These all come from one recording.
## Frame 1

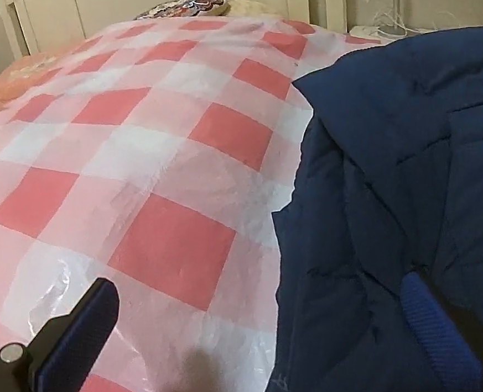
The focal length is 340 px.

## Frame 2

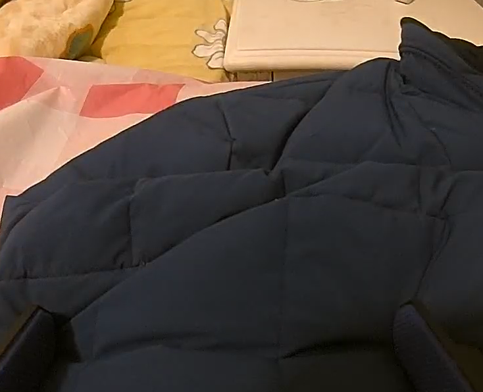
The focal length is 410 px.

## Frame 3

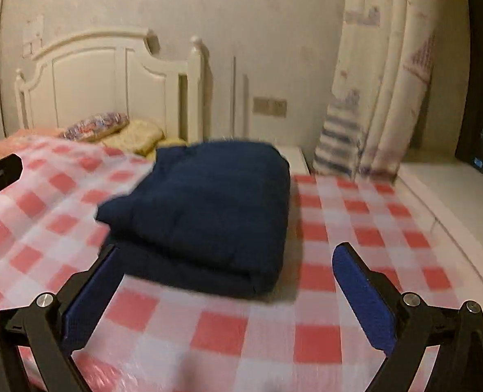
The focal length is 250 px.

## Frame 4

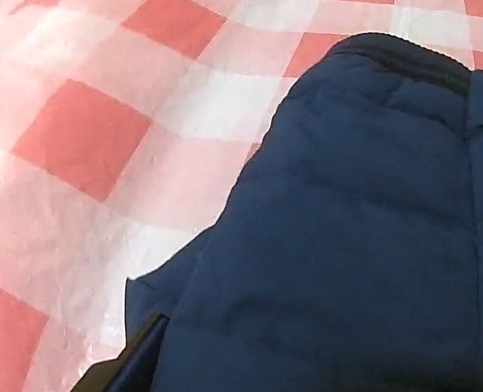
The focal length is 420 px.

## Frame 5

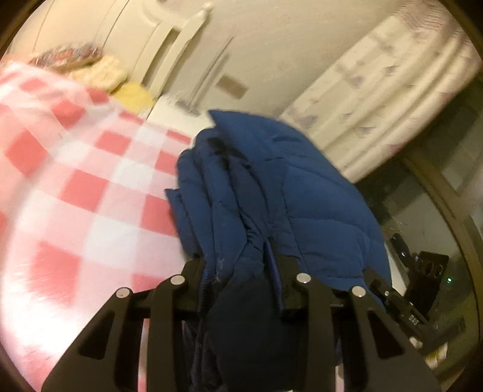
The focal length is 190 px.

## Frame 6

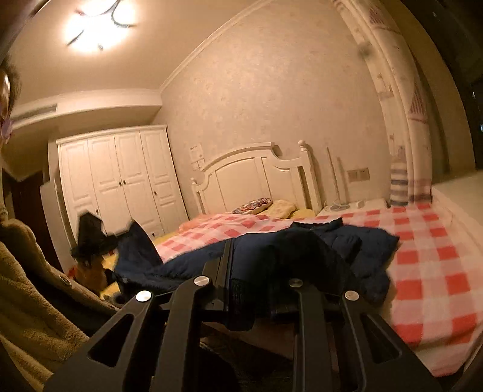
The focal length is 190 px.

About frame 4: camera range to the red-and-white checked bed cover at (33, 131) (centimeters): 19.5
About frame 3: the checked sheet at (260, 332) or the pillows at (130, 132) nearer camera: checked sheet
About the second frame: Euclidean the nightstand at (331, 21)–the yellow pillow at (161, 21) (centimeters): 28.5
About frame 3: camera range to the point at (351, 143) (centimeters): 92.2
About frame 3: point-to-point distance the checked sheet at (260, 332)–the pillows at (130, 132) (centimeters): 113.3
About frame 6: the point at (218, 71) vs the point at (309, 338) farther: point at (218, 71)
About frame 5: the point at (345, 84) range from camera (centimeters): 70.7
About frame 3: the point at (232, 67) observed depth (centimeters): 115.8
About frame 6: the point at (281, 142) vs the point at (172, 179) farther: point at (172, 179)
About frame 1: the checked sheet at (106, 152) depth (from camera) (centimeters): 22.8
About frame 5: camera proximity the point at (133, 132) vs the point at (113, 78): point at (133, 132)
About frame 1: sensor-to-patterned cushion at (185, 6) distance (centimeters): 85.0
